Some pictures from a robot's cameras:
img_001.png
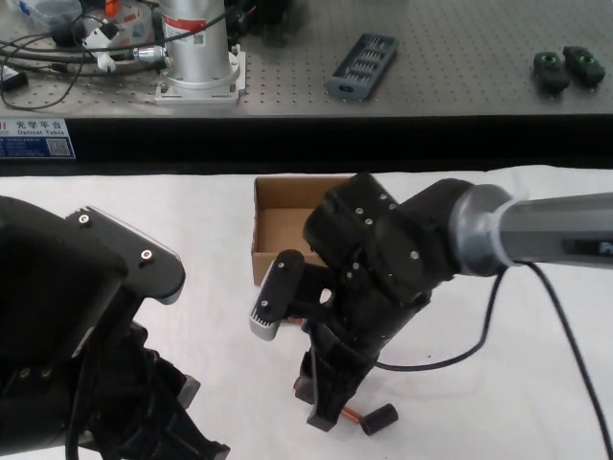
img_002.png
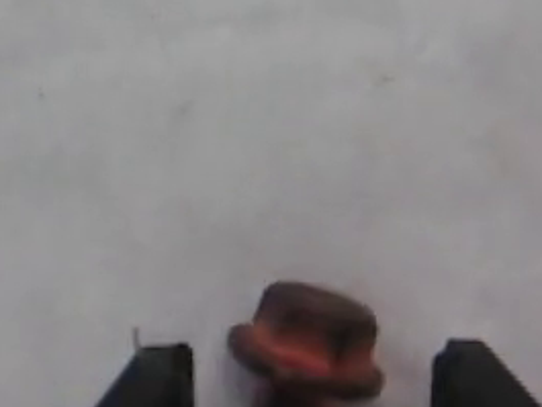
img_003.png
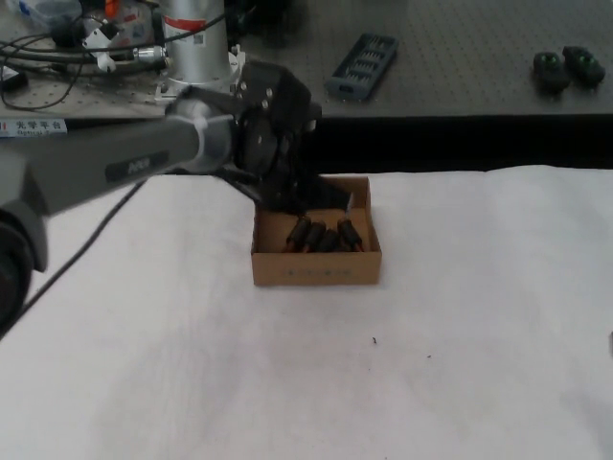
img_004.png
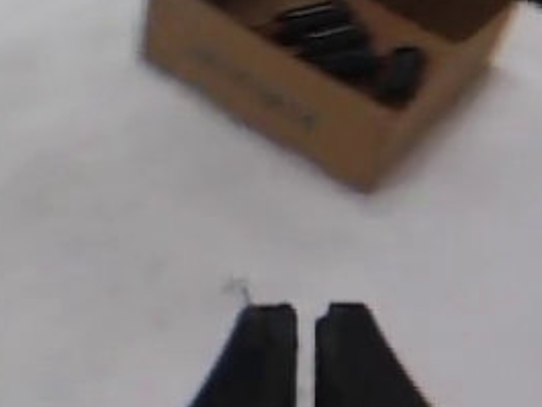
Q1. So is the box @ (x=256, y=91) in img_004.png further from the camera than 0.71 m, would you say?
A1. No.

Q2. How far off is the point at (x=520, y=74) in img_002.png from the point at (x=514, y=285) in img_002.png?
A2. About 0.03 m.

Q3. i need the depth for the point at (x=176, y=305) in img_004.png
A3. About 0.44 m.

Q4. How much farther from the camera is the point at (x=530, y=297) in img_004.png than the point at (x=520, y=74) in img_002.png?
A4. 0.33 m.

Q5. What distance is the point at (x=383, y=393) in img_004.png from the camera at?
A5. About 0.10 m.

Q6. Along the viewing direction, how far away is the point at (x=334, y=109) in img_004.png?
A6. About 0.47 m.

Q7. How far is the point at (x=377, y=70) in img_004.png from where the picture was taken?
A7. About 0.53 m.

